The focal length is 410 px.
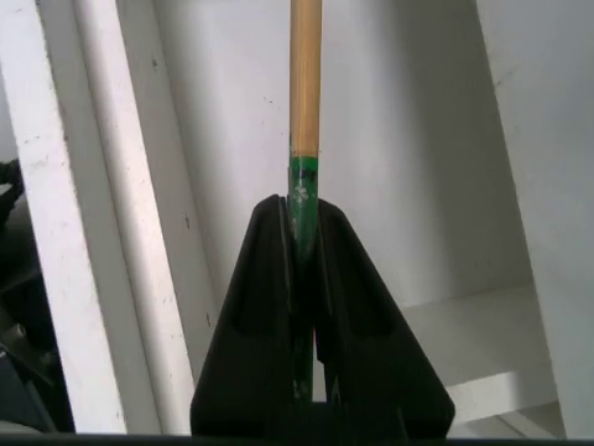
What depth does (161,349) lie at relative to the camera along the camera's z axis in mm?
166

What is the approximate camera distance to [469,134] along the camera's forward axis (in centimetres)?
31.7

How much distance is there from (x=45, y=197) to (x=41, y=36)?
57 millimetres

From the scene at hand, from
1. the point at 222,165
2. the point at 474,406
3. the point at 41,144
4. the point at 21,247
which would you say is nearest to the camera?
the point at 41,144

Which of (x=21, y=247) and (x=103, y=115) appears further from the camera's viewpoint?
(x=21, y=247)

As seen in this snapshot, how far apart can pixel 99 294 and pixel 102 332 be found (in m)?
0.013

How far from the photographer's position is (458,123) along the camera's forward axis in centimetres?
31.7

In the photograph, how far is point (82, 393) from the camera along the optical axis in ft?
0.435

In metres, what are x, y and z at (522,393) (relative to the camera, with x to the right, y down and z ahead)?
(0.101, 0.076, 0.187)

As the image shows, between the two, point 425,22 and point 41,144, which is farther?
point 425,22

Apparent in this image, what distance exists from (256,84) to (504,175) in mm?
201

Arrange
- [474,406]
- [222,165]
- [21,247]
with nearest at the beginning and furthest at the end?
[474,406]
[222,165]
[21,247]

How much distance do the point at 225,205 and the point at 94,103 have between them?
14.9 cm

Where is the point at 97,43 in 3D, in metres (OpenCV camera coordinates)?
(-0.086, -0.077, 0.166)

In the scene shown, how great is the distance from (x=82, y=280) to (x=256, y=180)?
7.40 inches

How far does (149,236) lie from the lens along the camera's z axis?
0.167 meters

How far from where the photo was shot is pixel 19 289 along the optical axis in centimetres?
41.5

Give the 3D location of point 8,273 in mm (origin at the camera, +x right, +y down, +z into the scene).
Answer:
(-311, 54, 408)

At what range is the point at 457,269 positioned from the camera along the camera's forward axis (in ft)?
1.048

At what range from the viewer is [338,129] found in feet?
1.020

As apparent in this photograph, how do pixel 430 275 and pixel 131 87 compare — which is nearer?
pixel 131 87

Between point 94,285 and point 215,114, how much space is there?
20.2cm

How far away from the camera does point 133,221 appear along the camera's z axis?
0.166m
